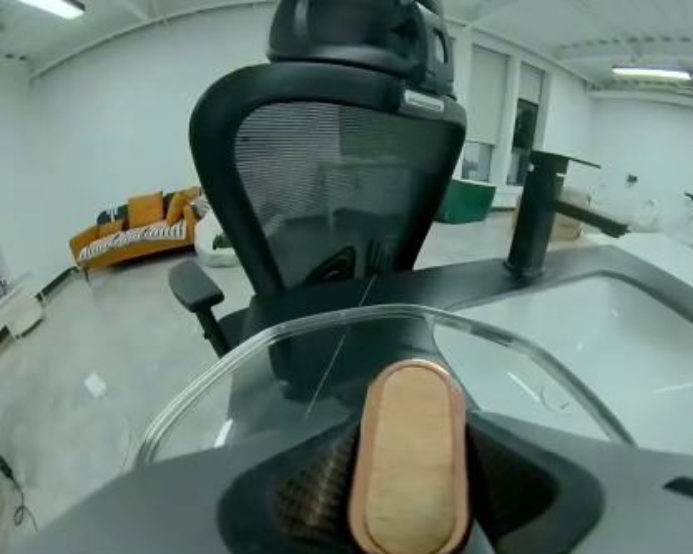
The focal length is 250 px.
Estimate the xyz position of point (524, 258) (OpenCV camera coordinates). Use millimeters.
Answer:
(256, -30, 305)

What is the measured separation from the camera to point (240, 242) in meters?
0.294

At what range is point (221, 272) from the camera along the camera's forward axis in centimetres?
221.8

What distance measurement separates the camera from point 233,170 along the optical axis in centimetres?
23.9

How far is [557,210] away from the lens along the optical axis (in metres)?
0.247

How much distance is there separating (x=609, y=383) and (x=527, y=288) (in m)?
0.168

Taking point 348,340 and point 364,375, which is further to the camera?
point 348,340

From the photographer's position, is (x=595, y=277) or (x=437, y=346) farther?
(x=595, y=277)

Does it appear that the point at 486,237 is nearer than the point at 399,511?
No

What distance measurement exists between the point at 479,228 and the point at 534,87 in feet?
9.039

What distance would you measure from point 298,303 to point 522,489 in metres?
0.281

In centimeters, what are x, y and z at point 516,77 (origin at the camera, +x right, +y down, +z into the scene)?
(226.0, -302.6, 257.6)

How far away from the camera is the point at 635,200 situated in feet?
7.540

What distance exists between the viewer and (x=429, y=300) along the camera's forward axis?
28.8 cm

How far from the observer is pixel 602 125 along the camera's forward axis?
261.9 centimetres

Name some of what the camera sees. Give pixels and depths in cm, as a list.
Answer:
- knob (411, 464): 8.2 cm

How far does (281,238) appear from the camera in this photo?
0.334 meters

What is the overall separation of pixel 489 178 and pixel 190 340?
4274mm
